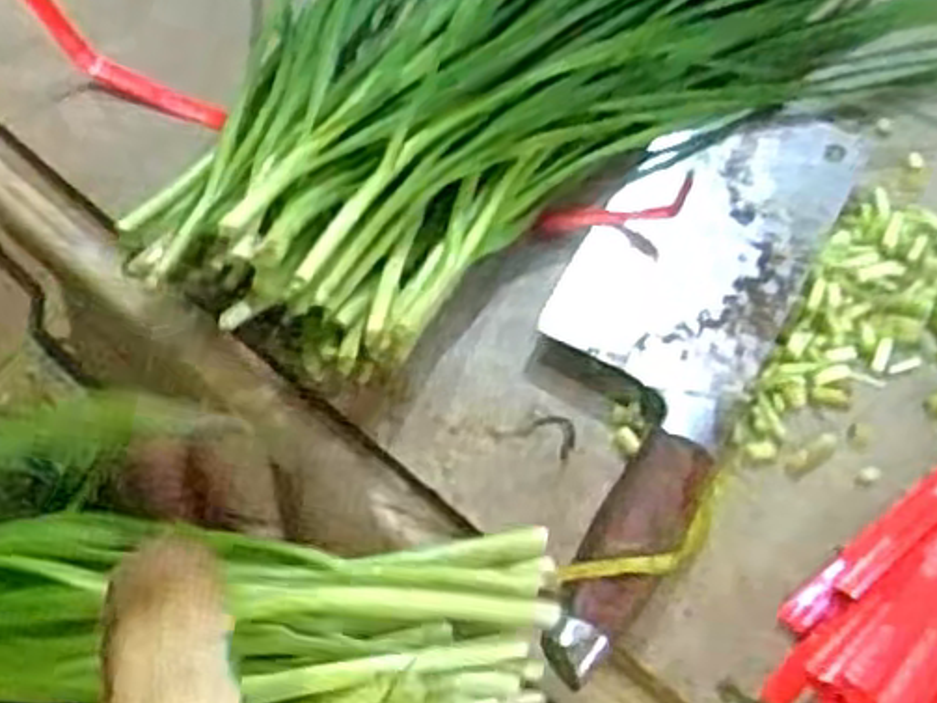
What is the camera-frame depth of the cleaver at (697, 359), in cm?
47.1
